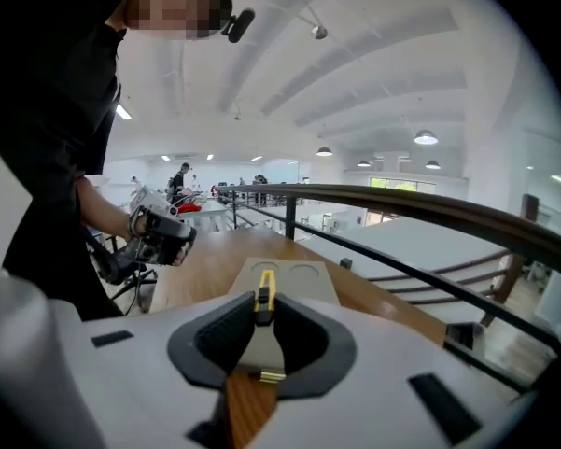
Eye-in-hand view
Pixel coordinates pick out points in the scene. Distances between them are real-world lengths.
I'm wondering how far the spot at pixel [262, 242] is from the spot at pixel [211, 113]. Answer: Around 4.9 m.
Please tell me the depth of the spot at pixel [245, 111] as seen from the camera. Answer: Estimated at 3.8 m.
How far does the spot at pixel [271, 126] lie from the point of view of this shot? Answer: The camera is 4.4 m from the spot at pixel [271, 126].
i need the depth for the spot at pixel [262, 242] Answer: Its depth is about 0.7 m.
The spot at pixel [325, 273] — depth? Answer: It's 0.4 m away.
